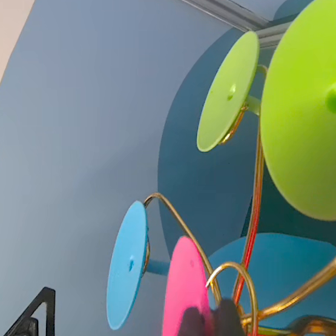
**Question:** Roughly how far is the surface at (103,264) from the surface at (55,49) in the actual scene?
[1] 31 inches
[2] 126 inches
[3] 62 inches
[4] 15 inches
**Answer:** 4

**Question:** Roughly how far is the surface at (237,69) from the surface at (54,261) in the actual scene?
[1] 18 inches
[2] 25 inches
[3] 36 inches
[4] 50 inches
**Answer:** 2

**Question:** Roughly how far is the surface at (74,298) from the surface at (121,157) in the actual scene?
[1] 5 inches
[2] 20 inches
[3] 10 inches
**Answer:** 3

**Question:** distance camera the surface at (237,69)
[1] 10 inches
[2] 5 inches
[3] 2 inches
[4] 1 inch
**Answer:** 1

